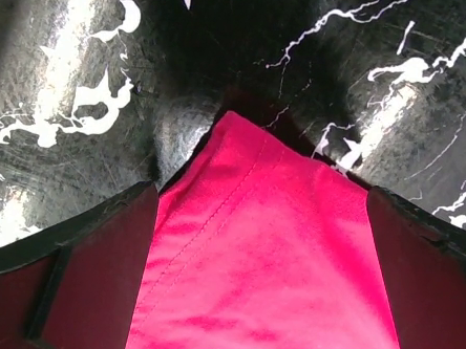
What is the fingertip distance to the crimson cloth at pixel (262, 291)? ~0.065 m
